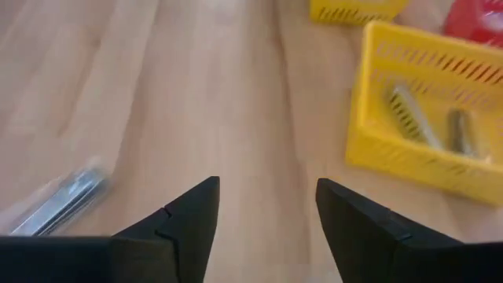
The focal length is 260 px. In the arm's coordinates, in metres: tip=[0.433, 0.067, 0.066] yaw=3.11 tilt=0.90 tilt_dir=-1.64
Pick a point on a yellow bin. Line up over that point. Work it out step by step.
Yellow bin: at (448, 67)
Going straight down, the gripper lands at: (259, 228)
Offset right in the image ≈ 0.156 m
Offset up in the image ≈ 0.123 m
Image right, in the arm's axes = (cos(yaw), sin(yaw)) = (cos(3.11), sin(3.11)) = (-1.000, 0.032)
Image up, in the arm's axes = (-sin(yaw), cos(yaw)) = (-0.032, -1.000)
Move = offset right · image right + offset up · image up = 0.156 · (-1.000, 0.032) + 0.123 · (-0.032, -1.000) = (-0.160, -0.118) m
New position = tip + move = (0.433, 0.067) + (-0.160, -0.118) = (0.273, -0.051) m
Distance to move = √((-0.160)² + (-0.118)²) = 0.199 m
Lined up before the move (within 0.02 m)? 0.199 ≥ 0.02, so no
